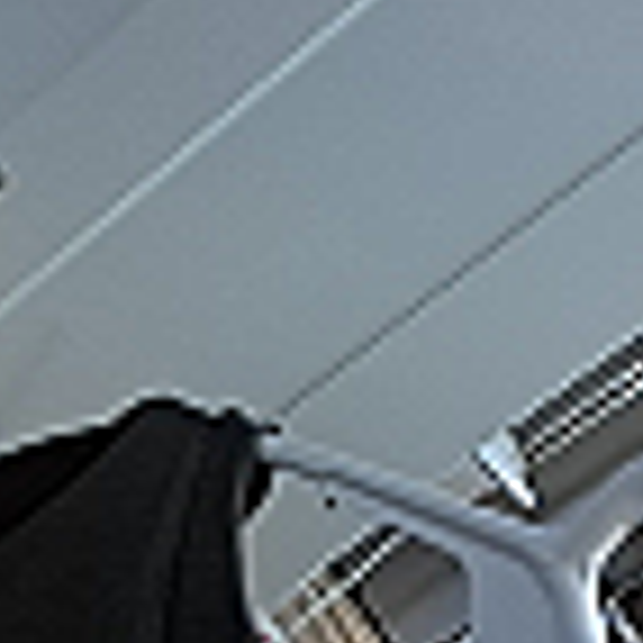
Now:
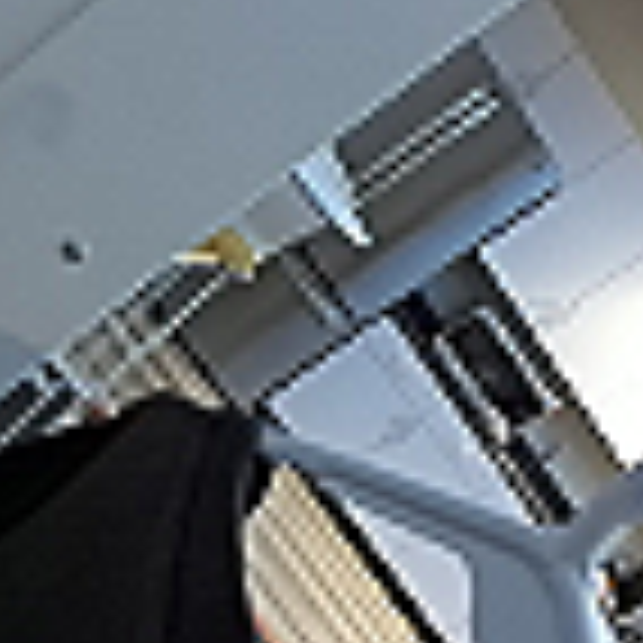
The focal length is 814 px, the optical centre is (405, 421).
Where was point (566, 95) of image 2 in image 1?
out of view
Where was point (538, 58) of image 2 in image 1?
out of view
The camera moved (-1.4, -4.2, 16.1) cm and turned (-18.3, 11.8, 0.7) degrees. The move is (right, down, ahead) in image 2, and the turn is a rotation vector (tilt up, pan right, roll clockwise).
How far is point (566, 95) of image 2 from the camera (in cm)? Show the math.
Same point in image 1: out of view, so can't triangulate
Depth by eye ≈ 344.3 cm
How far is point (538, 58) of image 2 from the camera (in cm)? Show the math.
Same point in image 1: out of view, so can't triangulate
Depth by eye ≈ 341.8 cm
